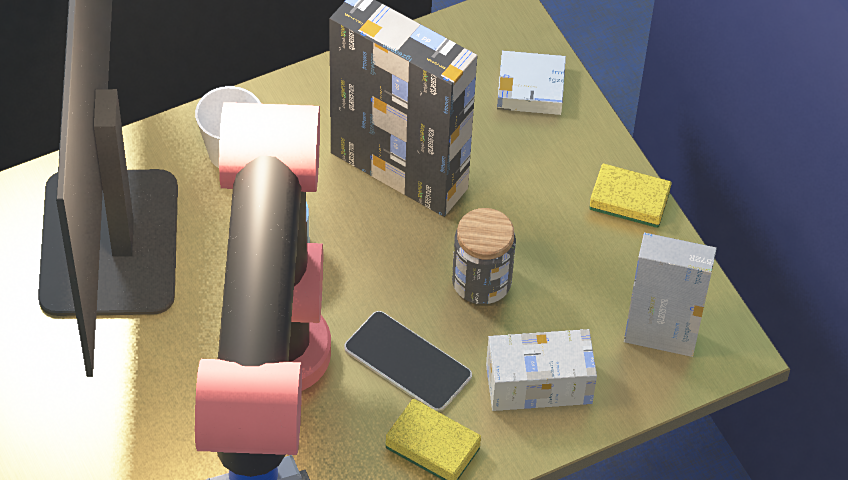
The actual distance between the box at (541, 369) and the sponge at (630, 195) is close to 0.3 metres.
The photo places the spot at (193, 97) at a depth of 3.7 metres.
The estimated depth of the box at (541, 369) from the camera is 2.9 metres.
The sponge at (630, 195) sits 3.1 metres from the camera.
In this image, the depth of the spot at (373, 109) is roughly 3.0 metres.
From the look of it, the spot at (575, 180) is 3.1 metres from the camera.
